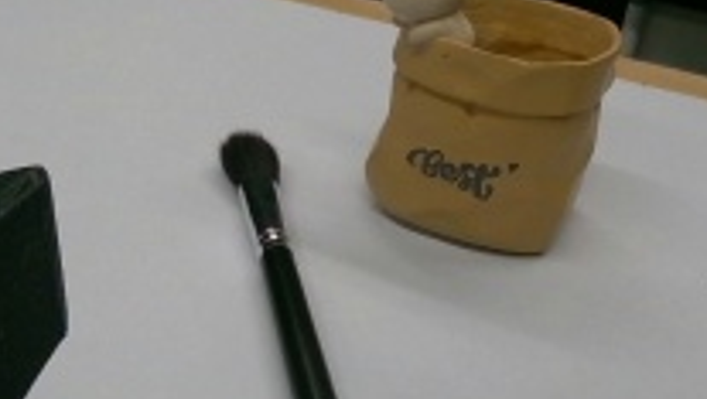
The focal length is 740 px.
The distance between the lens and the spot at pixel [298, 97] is 0.384 meters.
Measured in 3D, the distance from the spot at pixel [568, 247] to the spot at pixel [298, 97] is 0.166 meters.
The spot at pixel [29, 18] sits 0.455 meters from the camera.
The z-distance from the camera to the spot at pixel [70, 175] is 0.307 meters.
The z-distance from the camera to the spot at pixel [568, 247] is 0.283 meters.
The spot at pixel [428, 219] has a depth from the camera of 0.275 meters.
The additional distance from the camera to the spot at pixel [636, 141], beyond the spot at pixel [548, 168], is 0.111 meters.
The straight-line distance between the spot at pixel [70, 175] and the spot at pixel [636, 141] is 0.264 meters.
